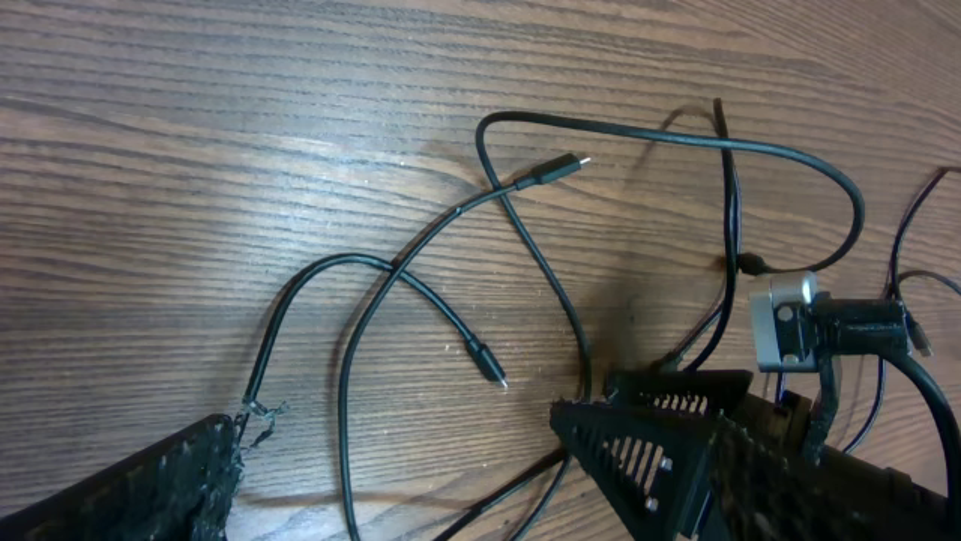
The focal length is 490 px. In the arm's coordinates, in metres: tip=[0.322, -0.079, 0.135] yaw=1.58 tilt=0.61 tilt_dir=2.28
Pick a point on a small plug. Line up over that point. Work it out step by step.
Small plug: pixel (482, 355)
Where the gripper would land: (330, 321)
Offset right in the image ≈ 0.076 m
Offset up in the image ≈ -0.023 m
Image right, in the arm's axes = (cos(yaw), sin(yaw)) = (cos(1.58), sin(1.58)) = (-0.009, 1.000)
Image up, in the arm's axes = (-sin(yaw), cos(yaw)) = (-1.000, -0.009)
Move = offset right * image right + offset up * image up = 0.076 * (-0.009, 1.000) + (-0.023) * (-1.000, -0.009) = (0.022, 0.076) m
New position = tip + move = (0.322, -0.079) + (0.022, 0.076) = (0.344, -0.003) m
Length of the move = sqrt(0.022^2 + 0.076^2) = 0.079 m
Lined up already (within 0.02 m)? 0.079 >= 0.02, so no
